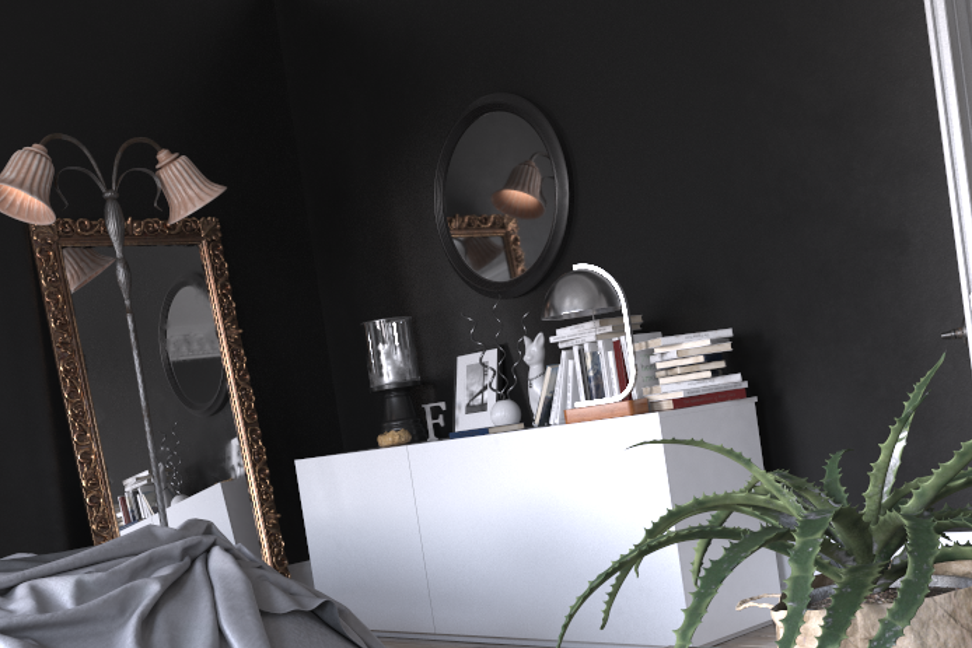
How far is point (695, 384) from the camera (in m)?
4.709
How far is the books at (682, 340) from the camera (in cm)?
471.4
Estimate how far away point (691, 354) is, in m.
4.707
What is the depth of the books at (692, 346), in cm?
473.7
